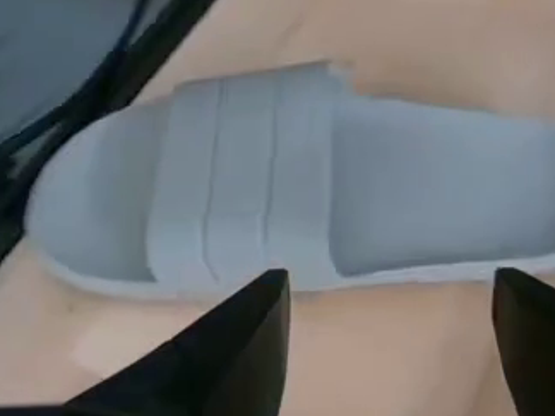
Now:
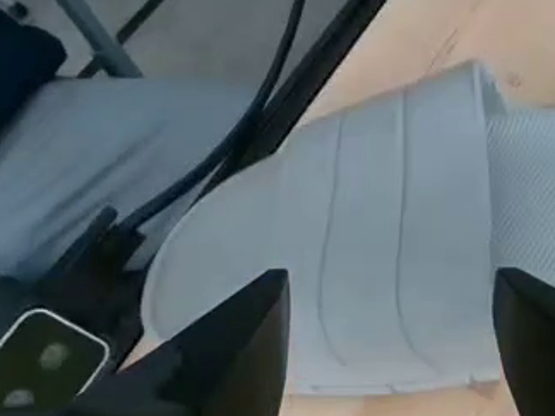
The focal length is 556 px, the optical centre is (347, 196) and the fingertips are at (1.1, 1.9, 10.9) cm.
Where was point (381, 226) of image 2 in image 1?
[254, 183]
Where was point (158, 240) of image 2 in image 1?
[31, 167]
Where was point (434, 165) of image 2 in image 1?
[296, 143]
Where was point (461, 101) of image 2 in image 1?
[318, 93]
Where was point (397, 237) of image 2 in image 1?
[267, 193]
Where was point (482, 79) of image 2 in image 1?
[333, 78]
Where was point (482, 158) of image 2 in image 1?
[328, 138]
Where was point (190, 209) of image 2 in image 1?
[67, 142]
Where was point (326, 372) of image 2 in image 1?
[201, 285]
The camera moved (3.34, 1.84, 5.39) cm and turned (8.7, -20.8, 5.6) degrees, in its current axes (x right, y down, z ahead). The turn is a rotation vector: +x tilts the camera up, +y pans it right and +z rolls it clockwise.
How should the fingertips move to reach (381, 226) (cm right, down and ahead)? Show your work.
In image 1: (254, 183)
Lens distortion: small
Corrected for the turn = (254, 183) rotated by (-8.7, 20.8, -5.6) degrees = (462, 268)
Parallax in x = 462 − 381 = 81 px
Pixels from centre = 462 − 347 = 115 px
Depth = (focal length × move right − pixels from centre × move ahead) / parallax = (556 × 3.34 − 115 × 5.39) / 81 = (1857.04 − 619.85) / 81 = 1237.19 / 81 = 15.3 cm
Right of the camera = (x − centre x) × depth / focal length = (381 − 347) × 15.3 / 556 = 0.9 cm
Down from the camera = (y − centre y) × depth / focal length = (226 − 196) × 15.3 / 556 = 0.8 cm
Offset = (right, down, depth) − fingertips = (0.9, 0.8, 15.3) − (1.1, 1.9, 10.9) = (-0.2, -1.1, 4.4) cm
Would closing now pinch that exact spot? no
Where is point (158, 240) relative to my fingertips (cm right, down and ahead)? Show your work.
In image 1: (31, 167)
Lens distortion: small
Corrected for the turn = (31, 167) rotated by (-8.7, 20.8, -5.6) degrees = (262, 269)
Parallax in x = 262 − 158 = 104 px
Pixels from centre = 262 − 347 = -85 px
Depth = (focal length × move right − pixels from centre × move ahead) / parallax = (556 × 3.34 − (-85) × 5.39) / 104 = (1857.04 − (-458.15)) / 104 = 2315.19 / 104 = 22.3 cm
Right of the camera = (x − centre x) × depth / focal length = (158 − 347) × 22.3 / 556 = -7.6 cm
Down from the camera = (y − centre y) × depth / focal length = (240 − 196) × 22.3 / 556 = 1.8 cm
Offset = (right, down, depth) − fingertips = (-7.6, 1.8, 22.3) − (1.1, 1.9, 10.9) = (-8.7, -0.1, 11.4) cm
Would closing now pinch that exact spot? no
